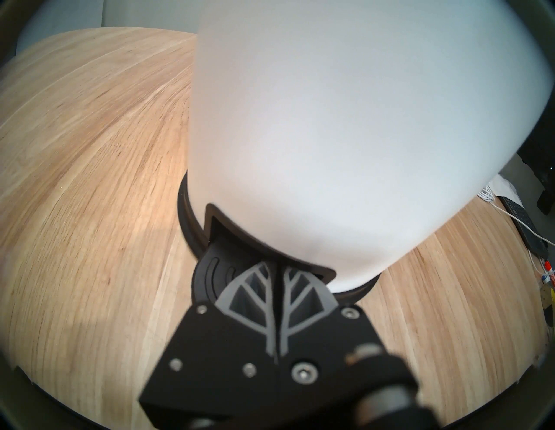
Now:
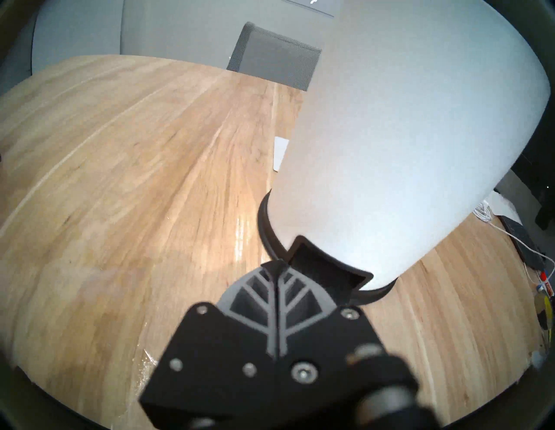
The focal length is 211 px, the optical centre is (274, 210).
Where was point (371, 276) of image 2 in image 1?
[333, 274]
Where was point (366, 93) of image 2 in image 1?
out of view
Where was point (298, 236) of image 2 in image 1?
[208, 205]
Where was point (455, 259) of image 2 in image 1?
[458, 245]
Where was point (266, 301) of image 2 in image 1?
on the gripper
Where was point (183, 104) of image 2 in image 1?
[132, 63]
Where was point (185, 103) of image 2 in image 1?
[134, 62]
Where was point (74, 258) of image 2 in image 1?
out of view
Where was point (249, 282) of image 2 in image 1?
on the gripper
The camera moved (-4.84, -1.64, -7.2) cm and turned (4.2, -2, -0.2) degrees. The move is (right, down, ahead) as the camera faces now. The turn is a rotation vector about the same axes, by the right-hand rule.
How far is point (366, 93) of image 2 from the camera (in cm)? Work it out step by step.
Match in image 1: out of view, so can't triangulate
Depth by eye ≈ 10.2 cm
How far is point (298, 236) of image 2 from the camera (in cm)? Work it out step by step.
Match in image 1: (208, 205)
Lens distortion: small
Without the rotation = (208, 205) rotated by (-4.2, 2, 0.2) degrees = (216, 220)
Disparity in x = 216 - 298 = -82 px
Pixels from centre = 216 - 274 = -58 px
Depth = (focal length · move right - pixels from centre · move ahead) / disparity = (211 · (-4.84) - (-58) · (-7.2)) / (-82) = (-1021.24 - 417.6) / (-82) = -1438.84 / (-82) = 17.5 cm
